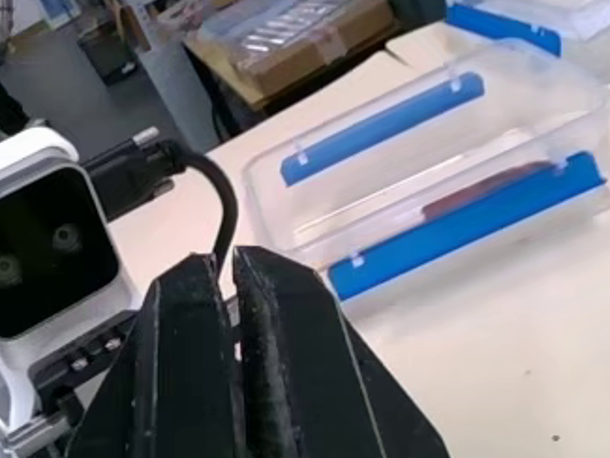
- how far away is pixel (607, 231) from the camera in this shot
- about 16.9 inches
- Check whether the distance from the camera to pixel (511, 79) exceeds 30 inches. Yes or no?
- no
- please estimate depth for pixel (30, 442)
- about 7.6 inches
